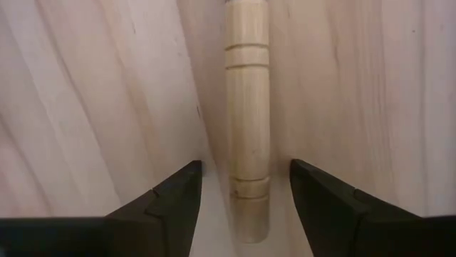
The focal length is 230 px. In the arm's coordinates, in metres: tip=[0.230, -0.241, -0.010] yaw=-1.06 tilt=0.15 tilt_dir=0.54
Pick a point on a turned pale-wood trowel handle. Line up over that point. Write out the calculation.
Turned pale-wood trowel handle: at (247, 23)
Spot straight below the gripper: (248, 169)
Offset right in the picture ≈ -0.002 m
Offset up in the picture ≈ 0.061 m
Picture right, in the arm's axes = (cos(yaw), sin(yaw)) = (cos(-1.06), sin(-1.06)) = (0.489, -0.872)
Picture up, in the arm's axes = (-sin(yaw), cos(yaw)) = (0.872, 0.489)
Move = offset right · picture right + offset up · picture up = -0.002 · (0.489, -0.872) + 0.061 · (0.872, 0.489) = (0.052, 0.032) m
Target = tip + move = (0.230, -0.241) + (0.052, 0.032) = (0.282, -0.209) m
Distance to move = √(0.052² + 0.032²) = 0.061 m
Already lined up (within 0.02 m)? 0.061 ≥ 0.02, so no
